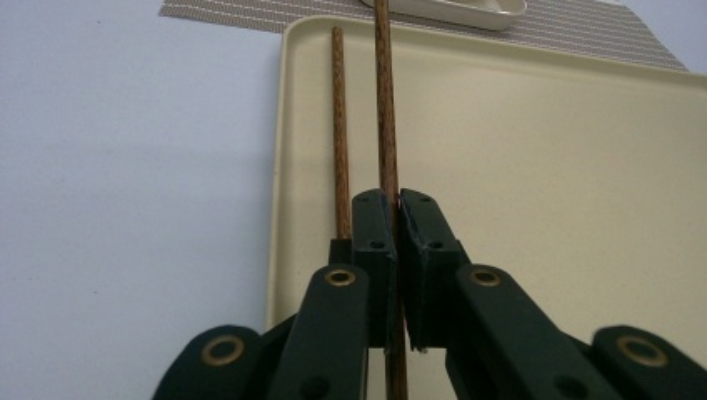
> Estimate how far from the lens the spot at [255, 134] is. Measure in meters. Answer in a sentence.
From the lens, the spot at [255, 134] is about 0.180 m away.
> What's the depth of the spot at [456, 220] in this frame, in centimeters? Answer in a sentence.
Looking through the camera, the spot at [456, 220] is about 17.3 cm away.
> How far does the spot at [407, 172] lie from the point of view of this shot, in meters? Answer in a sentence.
The z-distance from the camera to the spot at [407, 172] is 0.184 m.
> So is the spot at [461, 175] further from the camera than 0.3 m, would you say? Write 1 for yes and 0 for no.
0
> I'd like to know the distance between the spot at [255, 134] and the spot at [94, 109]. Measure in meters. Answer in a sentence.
A string stretched from the spot at [255, 134] to the spot at [94, 109] would measure 0.075 m.
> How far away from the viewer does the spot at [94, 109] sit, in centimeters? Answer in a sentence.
Seen from the camera, the spot at [94, 109] lies at a depth of 16.8 cm.
